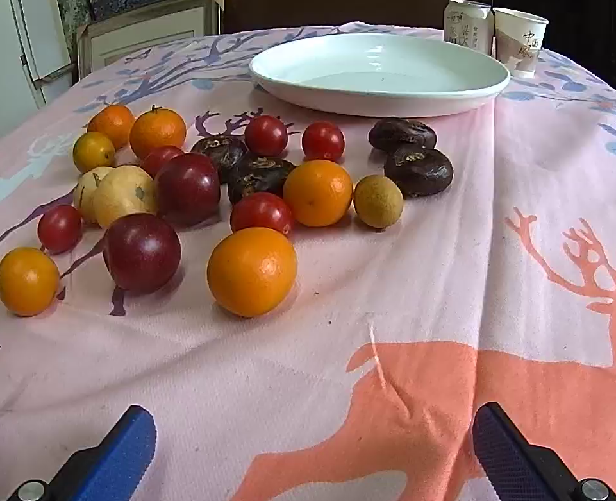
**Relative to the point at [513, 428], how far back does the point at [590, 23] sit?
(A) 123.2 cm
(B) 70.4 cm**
(B) 70.4 cm

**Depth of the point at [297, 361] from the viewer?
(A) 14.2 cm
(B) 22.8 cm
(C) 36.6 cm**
(A) 14.2 cm

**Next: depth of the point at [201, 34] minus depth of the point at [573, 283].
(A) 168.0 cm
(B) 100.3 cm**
(B) 100.3 cm

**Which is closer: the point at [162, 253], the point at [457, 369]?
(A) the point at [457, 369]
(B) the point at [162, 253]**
(A) the point at [457, 369]

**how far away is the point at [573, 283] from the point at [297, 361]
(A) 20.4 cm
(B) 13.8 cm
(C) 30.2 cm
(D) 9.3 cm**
(B) 13.8 cm

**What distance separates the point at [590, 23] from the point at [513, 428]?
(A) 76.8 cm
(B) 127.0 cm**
(B) 127.0 cm

